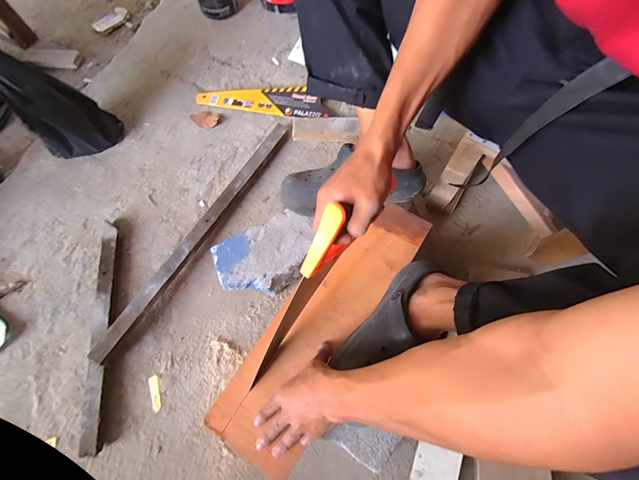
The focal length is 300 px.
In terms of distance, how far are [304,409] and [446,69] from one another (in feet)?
1.372

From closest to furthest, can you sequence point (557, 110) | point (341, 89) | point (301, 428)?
point (557, 110) → point (301, 428) → point (341, 89)

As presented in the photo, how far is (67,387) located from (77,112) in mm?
544

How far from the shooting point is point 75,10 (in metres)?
0.923

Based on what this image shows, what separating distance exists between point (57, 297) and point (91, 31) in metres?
0.813

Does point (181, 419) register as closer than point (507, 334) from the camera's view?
No

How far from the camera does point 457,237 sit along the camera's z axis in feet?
2.100

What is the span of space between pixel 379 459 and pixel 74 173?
0.839 metres

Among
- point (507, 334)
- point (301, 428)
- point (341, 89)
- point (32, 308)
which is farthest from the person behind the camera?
point (32, 308)

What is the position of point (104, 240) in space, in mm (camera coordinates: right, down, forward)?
(-438, 2, 605)

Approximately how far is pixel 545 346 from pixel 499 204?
23.55 inches

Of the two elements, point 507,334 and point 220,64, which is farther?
point 220,64

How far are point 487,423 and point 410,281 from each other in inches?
11.87

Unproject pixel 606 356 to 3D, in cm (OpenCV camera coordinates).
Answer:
(12.5, 5.1, 13.0)

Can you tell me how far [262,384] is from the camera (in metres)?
0.457

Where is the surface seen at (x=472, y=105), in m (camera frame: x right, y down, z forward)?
(0.211, -0.185, 0.409)

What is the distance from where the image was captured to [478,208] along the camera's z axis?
0.664m

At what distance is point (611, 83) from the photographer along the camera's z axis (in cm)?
25.5

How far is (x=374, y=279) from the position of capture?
0.517 metres

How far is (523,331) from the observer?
174 millimetres

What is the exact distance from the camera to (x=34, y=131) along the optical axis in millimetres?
612

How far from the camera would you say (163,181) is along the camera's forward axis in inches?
26.71
